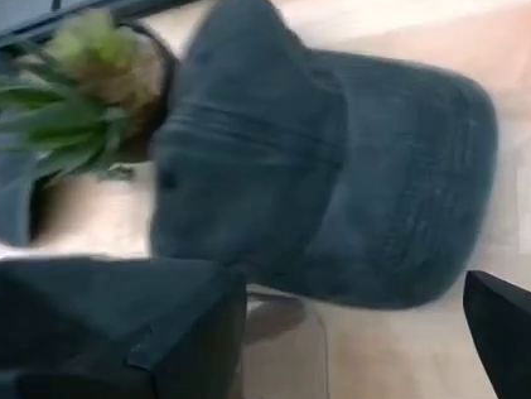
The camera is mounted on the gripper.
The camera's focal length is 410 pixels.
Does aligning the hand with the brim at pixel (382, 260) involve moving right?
Yep

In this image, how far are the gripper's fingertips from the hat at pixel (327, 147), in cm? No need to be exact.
12 centimetres

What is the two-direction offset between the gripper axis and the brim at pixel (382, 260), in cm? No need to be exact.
Right by 3 centimetres, down by 4 centimetres

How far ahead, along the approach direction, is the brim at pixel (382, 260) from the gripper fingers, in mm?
93 millimetres

